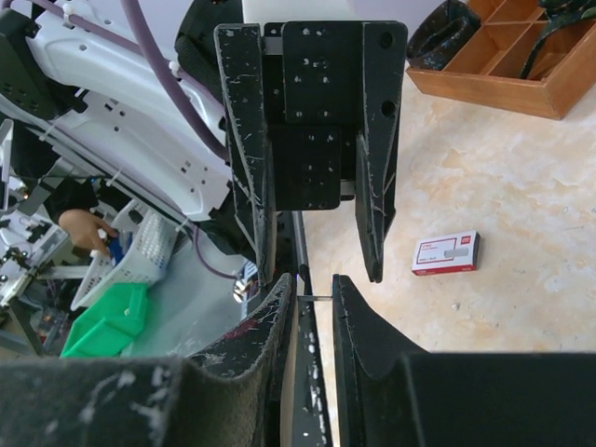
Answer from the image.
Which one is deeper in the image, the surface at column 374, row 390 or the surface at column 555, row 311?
The surface at column 555, row 311.
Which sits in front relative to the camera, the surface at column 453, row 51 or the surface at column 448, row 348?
The surface at column 448, row 348.
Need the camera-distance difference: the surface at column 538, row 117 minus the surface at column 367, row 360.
About 35 centimetres.
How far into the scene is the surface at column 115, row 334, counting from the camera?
About 85 centimetres.
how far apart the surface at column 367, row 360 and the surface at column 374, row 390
About 3 centimetres.
